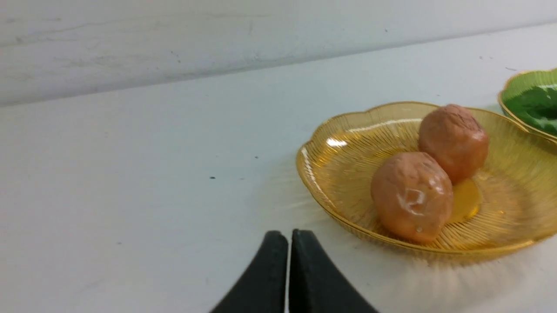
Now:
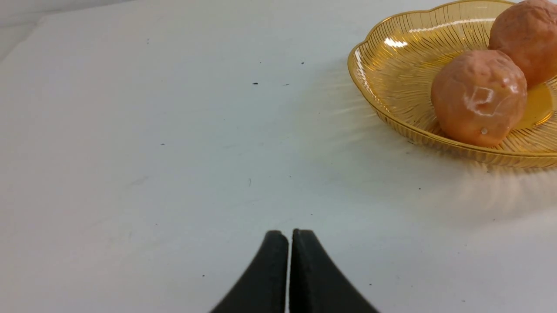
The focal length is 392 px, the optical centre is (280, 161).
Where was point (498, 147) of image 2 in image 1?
[436, 241]
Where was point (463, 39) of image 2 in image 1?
[397, 136]
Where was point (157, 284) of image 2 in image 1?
out of view
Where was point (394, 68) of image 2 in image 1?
[338, 163]
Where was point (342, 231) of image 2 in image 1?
out of view
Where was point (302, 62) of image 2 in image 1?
[254, 158]
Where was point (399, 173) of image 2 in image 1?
[347, 270]
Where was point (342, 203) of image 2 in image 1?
hidden
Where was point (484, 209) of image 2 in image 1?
[427, 304]
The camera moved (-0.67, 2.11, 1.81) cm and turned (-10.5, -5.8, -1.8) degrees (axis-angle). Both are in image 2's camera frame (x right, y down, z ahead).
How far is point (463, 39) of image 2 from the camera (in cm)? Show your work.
In image 1: (397, 136)
Lens distortion: small
Without the rotation = (397, 136) rotated by (10.5, 5.8, 1.8) degrees = (448, 64)
Disparity in y = 64 − 39 = 25 px
Pixels from centre = 64 − 161 = -97 px
Depth = (focal length × move down − pixels from centre × move ahead) / disparity = (392 × 2.11 − (-97) × 1.81) / 25 = (827.12 − (-175.57)) / 25 = 1002.69 / 25 = 40.1 cm
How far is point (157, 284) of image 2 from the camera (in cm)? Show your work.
In image 1: out of view, so can't triangulate
Depth ≈ 24.6 cm
